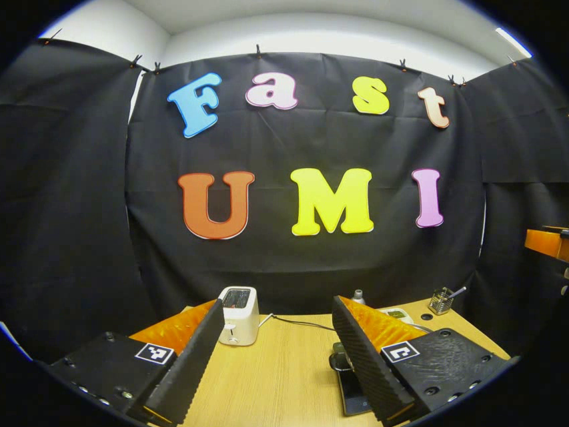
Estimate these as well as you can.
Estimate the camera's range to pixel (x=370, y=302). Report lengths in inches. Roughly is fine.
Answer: Pixel (x=370, y=302) is at a depth of 29 inches.
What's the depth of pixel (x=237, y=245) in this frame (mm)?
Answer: Measured from the camera, pixel (x=237, y=245) is 720 millimetres away.
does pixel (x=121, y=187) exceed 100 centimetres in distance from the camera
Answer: No
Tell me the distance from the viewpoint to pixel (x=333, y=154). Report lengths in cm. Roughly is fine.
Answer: Along the camera's viewing axis, pixel (x=333, y=154) is 69 centimetres out.
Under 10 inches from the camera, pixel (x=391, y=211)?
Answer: No
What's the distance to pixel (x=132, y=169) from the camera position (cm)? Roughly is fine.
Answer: The estimated depth of pixel (x=132, y=169) from the camera is 66 centimetres.
